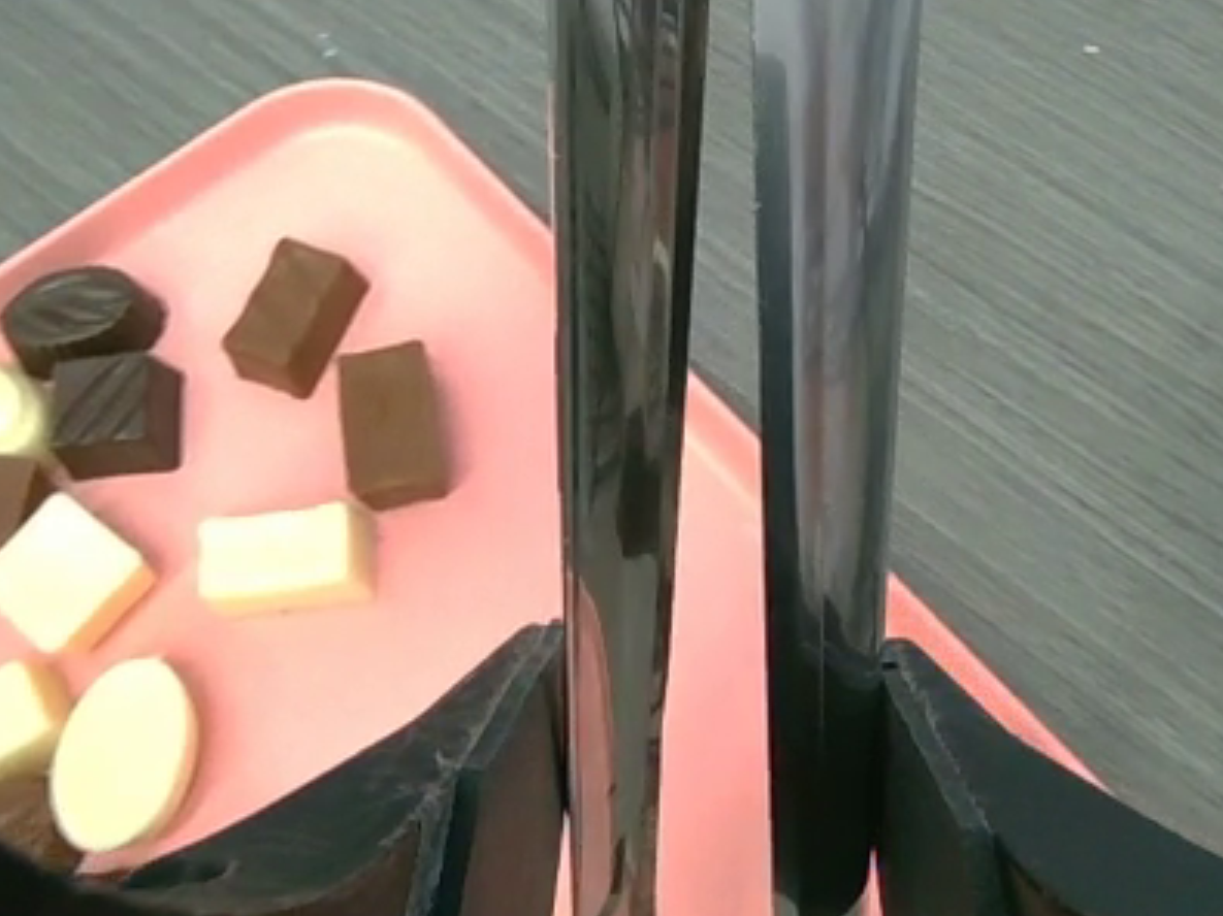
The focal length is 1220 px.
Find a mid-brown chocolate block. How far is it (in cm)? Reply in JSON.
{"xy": [286, 335], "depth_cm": 28.5}
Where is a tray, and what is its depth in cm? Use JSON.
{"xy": [342, 165], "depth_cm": 31.7}
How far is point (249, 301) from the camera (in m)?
0.288
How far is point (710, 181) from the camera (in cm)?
31.9
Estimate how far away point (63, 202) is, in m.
0.317
